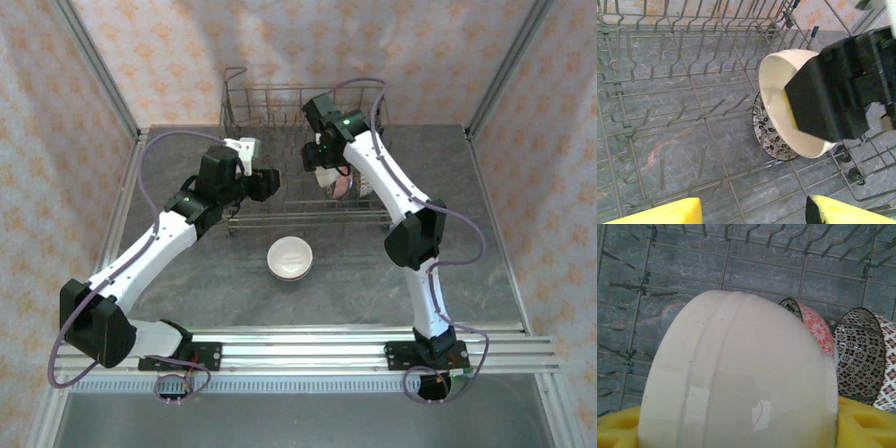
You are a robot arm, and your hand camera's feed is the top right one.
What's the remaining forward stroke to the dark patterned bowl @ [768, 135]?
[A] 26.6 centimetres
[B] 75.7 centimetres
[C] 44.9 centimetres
[A]
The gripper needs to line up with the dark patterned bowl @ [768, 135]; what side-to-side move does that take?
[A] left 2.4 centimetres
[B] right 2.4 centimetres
[B]
